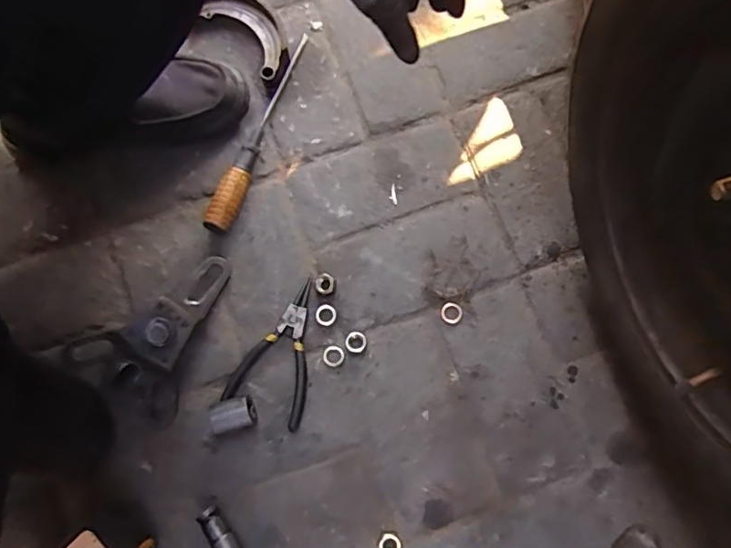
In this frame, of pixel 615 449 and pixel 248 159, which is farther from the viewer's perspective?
pixel 248 159

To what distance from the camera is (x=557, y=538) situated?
0.53 meters

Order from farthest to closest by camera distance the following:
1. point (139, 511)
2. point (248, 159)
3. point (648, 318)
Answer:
point (248, 159) > point (139, 511) > point (648, 318)

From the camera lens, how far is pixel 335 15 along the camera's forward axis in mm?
661

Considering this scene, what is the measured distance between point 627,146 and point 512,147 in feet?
0.64

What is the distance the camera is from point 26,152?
0.61m

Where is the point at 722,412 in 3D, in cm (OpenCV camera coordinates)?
(26.6, 10.3, 41.8)

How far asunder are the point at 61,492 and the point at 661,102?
0.60 metres

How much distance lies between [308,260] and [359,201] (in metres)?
0.09

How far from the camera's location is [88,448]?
54.5cm

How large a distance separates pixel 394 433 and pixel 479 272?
184 mm

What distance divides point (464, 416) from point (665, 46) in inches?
14.21

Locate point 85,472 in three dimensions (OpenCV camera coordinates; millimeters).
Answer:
(-264, 187, 541)

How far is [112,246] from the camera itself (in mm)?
605

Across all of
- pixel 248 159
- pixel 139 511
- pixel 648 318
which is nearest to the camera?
pixel 648 318

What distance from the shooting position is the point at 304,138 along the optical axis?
0.62 metres

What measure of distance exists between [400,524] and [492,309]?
0.743 feet

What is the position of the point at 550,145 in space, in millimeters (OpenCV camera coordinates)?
(206, -142, 622)

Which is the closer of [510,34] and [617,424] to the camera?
[617,424]

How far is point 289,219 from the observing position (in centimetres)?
60.6

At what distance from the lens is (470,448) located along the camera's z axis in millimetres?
551

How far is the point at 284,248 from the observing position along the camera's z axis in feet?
1.96

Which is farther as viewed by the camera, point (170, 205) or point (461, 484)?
point (170, 205)
